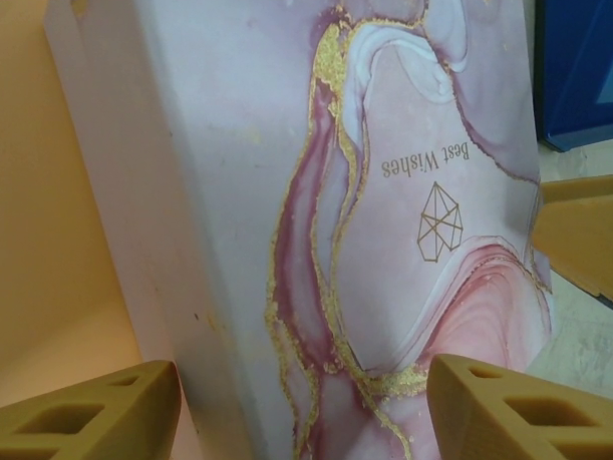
- please estimate depth for the point at [329, 15]
[A] 82 mm [B] 136 mm
- [A]
- How far is the box located at [401, 193] from me, looking through this camera?
[A] 99 mm [B] 60 mm [C] 165 mm [D] 36 mm
- [A]
- The point at [66, 98] — depth?
[A] 107 mm [B] 178 mm [C] 64 mm
- [A]
- Need depth of the point at [276, 51] from the camera.
[A] 72 mm [B] 120 mm [C] 44 mm [D] 26 mm
- [A]
- distance from camera to the point at [122, 406]?
[A] 69 mm [B] 33 mm
- [A]
